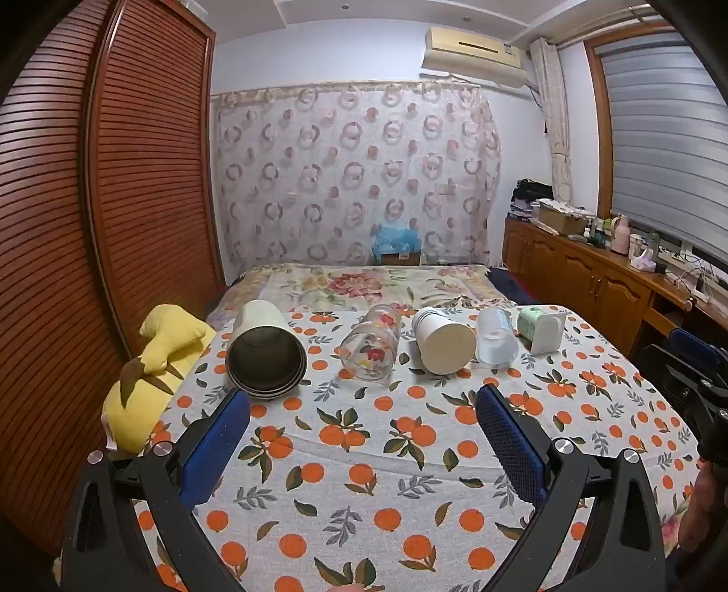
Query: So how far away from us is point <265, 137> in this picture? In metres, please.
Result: 1.782 metres
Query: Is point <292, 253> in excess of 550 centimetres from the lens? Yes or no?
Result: No
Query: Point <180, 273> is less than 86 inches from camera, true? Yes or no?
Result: Yes
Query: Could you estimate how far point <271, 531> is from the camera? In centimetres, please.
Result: 15.8 centimetres
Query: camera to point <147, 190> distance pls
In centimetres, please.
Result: 67.0 centimetres
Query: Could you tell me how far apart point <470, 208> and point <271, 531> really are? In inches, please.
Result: 92.6 inches
